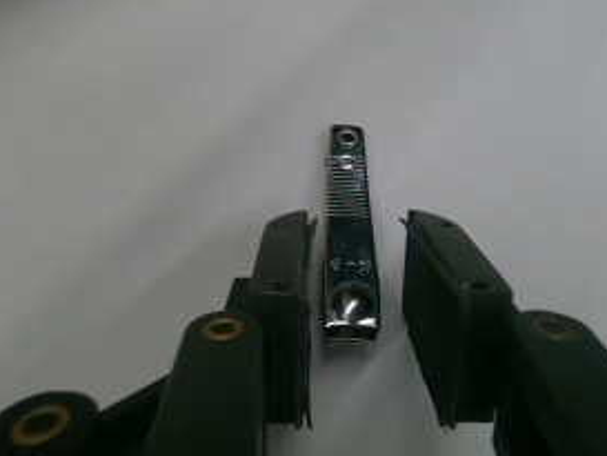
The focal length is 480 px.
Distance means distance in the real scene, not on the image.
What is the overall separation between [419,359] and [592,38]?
0.124 m

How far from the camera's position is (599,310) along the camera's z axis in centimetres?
11.9

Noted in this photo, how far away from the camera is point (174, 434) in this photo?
0.052 m

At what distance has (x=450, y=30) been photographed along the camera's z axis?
0.151m

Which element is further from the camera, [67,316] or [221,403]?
[67,316]

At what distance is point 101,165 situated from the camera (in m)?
0.122

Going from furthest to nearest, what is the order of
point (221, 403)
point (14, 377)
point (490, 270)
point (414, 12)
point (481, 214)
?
point (414, 12) > point (481, 214) > point (14, 377) > point (490, 270) > point (221, 403)

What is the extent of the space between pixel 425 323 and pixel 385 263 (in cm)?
3.4

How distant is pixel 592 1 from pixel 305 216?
0.133m

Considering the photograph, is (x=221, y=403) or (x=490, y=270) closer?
(x=221, y=403)

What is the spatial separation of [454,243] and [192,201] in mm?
66

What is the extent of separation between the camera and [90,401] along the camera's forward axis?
0.200ft

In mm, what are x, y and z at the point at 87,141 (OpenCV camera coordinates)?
(-56, -22, 125)

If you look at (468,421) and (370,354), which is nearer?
(468,421)

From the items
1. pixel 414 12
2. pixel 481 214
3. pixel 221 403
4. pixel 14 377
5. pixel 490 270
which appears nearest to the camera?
pixel 221 403

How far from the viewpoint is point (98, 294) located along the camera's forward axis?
0.361 ft

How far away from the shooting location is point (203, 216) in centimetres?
11.9

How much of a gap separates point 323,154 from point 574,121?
0.077m

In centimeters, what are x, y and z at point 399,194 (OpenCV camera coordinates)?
(2.5, -0.9, 12.6)

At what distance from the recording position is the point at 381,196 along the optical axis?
0.412 feet

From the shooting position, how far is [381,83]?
0.460 feet

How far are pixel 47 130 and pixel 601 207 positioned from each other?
149 millimetres

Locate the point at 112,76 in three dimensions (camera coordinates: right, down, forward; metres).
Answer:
(-0.053, -0.042, 0.133)
